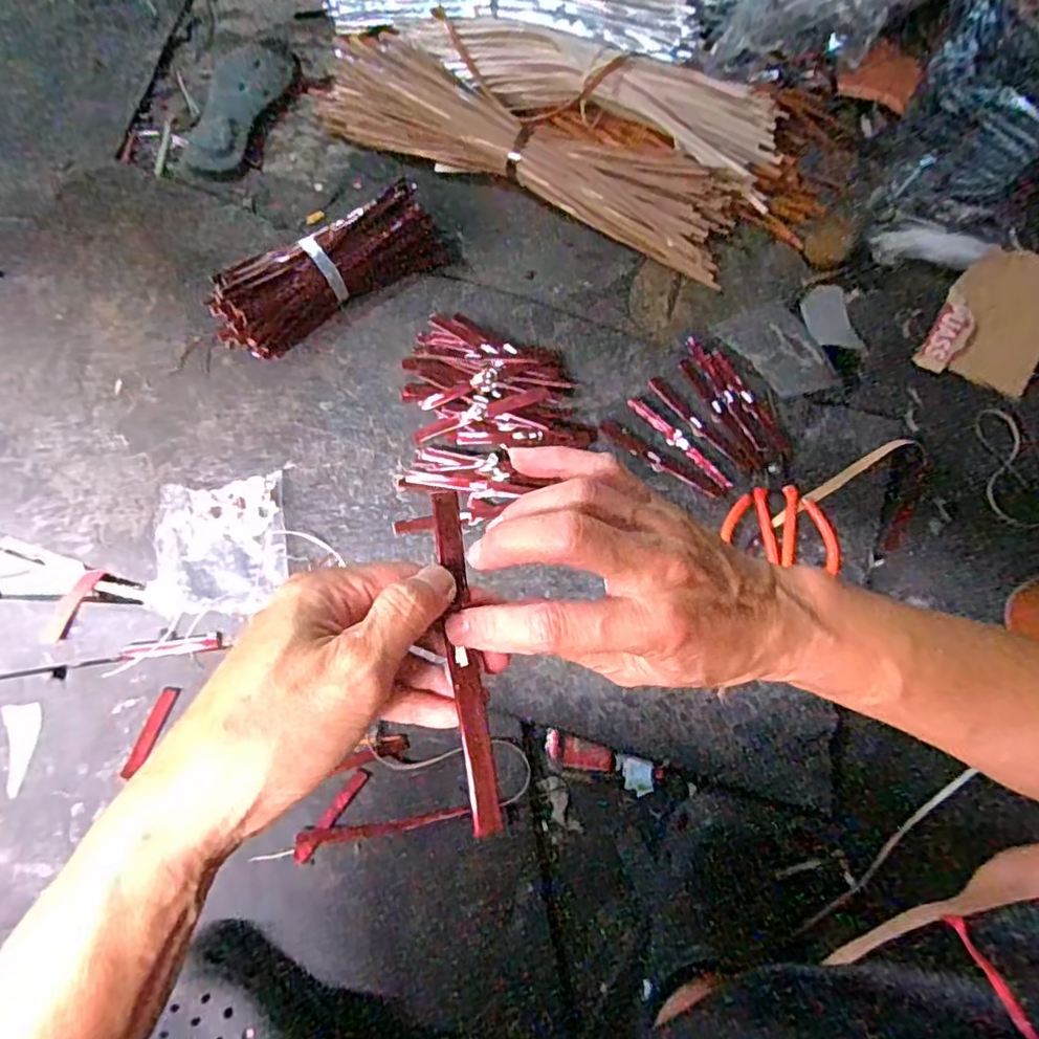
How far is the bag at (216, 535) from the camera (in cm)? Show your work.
Edges: (232, 481), (232, 616)
True size ≈ 12.9 cm
Size in the image = 616 − 481 = 135 px
Focal length ≈ 650 px
Depth = focal length × true size / size in the image = 650 × 12.9 / 135 = 62.1 cm
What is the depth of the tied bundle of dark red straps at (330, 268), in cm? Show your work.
Edges: (218, 333), (433, 221)
True size ≈ 26.6 cm
Size in the image = √((433 − 218)² + (333 − 221)²) = 242 px
Depth = focal length × true size / size in the image = 650 × 26.6 / 242 = 71.4 cm
